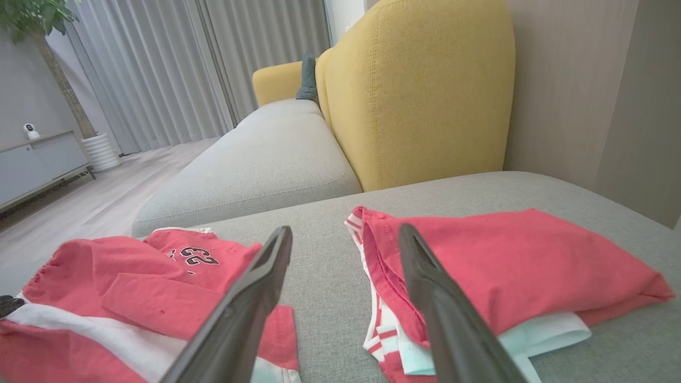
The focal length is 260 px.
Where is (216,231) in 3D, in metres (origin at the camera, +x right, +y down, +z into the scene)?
(-0.184, 0.060, 0.387)

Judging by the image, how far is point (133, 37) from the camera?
308.7 centimetres

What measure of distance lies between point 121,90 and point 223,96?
122.6 centimetres

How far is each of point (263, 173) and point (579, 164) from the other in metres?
0.633

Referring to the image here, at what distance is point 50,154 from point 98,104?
1453 millimetres

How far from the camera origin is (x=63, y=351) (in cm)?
17.6

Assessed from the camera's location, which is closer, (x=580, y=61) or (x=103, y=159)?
(x=580, y=61)

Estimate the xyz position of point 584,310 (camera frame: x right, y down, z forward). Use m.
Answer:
(0.165, 0.080, 0.165)

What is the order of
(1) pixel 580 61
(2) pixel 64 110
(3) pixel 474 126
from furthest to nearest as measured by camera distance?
1. (2) pixel 64 110
2. (3) pixel 474 126
3. (1) pixel 580 61

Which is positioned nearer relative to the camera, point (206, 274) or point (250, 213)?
point (206, 274)

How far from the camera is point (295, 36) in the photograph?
3.324 metres

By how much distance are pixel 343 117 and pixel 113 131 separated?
13.081 ft

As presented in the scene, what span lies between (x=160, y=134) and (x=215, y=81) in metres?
1.039

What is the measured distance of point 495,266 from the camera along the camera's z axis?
7.15 inches

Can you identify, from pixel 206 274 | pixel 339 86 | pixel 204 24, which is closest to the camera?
pixel 206 274

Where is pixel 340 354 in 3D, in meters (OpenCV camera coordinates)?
(0.000, 0.117, 0.179)

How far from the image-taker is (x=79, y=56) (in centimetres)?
306.3

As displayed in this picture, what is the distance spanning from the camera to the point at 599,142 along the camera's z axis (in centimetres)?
39.6

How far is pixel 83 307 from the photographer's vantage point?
0.206 metres

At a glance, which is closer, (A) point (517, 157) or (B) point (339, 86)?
(A) point (517, 157)

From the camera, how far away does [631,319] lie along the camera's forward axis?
0.168m

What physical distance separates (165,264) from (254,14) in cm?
375.4

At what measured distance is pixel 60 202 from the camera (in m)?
2.036
